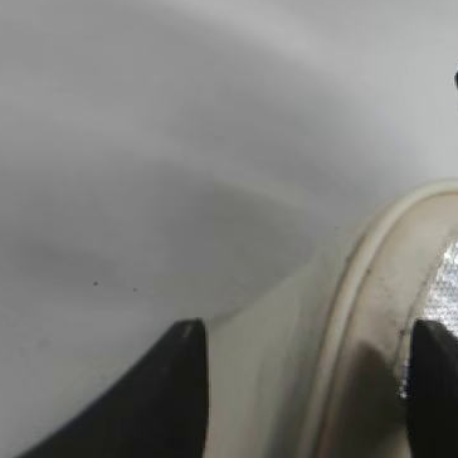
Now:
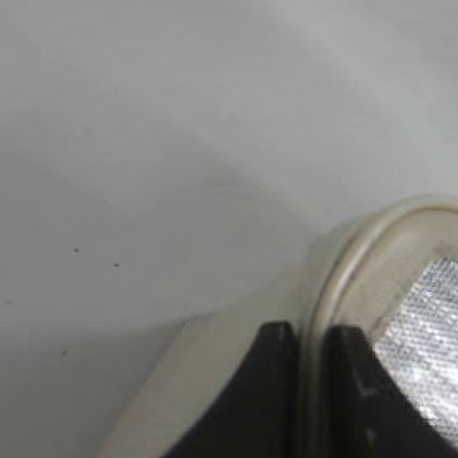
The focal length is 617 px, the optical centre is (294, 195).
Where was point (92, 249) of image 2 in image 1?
[103, 293]
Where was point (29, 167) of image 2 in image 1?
[31, 232]
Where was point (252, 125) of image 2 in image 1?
[226, 148]
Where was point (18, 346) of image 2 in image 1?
[54, 394]
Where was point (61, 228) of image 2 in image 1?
[70, 280]
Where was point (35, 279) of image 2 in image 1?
[57, 331]
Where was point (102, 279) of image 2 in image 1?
[117, 318]
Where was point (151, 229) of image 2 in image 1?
[153, 263]
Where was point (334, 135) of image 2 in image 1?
[304, 140]
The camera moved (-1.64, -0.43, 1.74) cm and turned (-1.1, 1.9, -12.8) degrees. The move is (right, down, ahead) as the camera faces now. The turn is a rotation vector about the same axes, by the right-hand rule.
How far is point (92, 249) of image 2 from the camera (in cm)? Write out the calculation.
Match in image 1: (103, 293)
Lens distortion: small
Without the rotation = (103, 293) rotated by (1.1, -1.9, 12.8) degrees = (65, 235)
Disparity in x = 65 − 92 = -27 px
Pixels from centre = 65 − 294 = -229 px
Depth = (focal length × move right − pixels from centre × move ahead) / disparity = (617 × (-1.64) − (-229) × 1.74) / (-27) = (-1011.88 − (-398.46)) / (-27) = -613.42 / (-27) = 22.7 cm
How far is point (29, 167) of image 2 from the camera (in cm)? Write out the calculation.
Match in image 1: (31, 232)
Lens distortion: small
Without the rotation = (31, 232) rotated by (1.1, -1.9, 12.8) degrees = (6, 158)
Disparity in x = 6 − 29 = -23 px
Pixels from centre = 6 − 294 = -288 px
Depth = (focal length × move right − pixels from centre × move ahead) / disparity = (617 × (-1.64) − (-288) × 1.74) / (-23) = (-1011.88 − (-501.12)) / (-23) = -510.76 / (-23) = 22.2 cm
